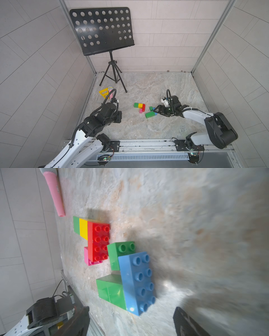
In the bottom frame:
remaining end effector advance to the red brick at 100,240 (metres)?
0.094 metres along the approach axis.
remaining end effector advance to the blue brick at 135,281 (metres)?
0.014 metres along the approach axis.
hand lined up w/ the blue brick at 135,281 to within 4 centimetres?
yes
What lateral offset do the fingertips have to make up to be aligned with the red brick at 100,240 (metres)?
0.054 metres to the left, approximately.
